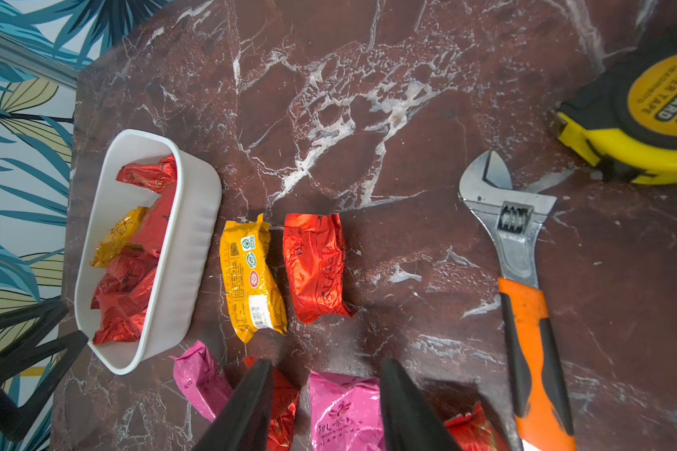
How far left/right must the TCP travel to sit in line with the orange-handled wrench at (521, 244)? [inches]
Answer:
Right by 5.1 in
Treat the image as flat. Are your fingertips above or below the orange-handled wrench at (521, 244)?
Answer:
Below
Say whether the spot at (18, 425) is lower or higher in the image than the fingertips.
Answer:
Lower
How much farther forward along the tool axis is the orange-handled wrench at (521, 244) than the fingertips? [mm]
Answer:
87 mm
